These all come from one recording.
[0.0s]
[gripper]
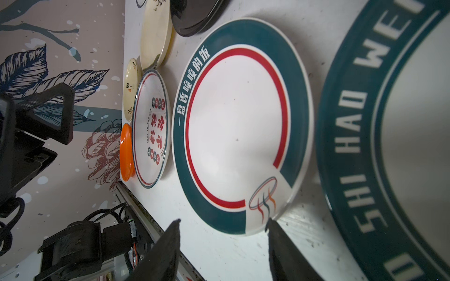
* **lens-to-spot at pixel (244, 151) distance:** 14.2 cm
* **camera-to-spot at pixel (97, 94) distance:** 58.3 cm
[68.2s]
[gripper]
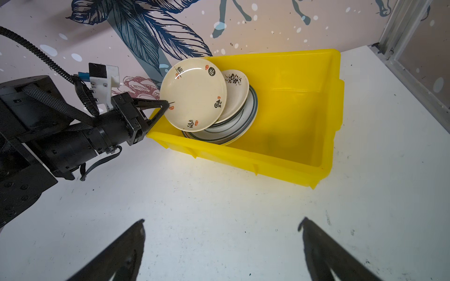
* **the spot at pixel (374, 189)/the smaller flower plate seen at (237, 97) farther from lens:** The smaller flower plate seen at (237, 97)
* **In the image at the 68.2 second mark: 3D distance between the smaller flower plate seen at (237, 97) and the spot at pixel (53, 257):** 56.0 cm
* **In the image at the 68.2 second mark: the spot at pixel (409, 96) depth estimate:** 30.9 cm
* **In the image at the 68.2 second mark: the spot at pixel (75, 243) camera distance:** 37.5 cm
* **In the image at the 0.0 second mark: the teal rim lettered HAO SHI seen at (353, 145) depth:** 8.0 cm
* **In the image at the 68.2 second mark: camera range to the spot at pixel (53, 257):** 37.4 cm
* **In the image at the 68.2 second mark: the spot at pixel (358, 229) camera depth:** 23.6 cm
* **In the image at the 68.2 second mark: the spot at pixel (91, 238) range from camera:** 36.9 cm
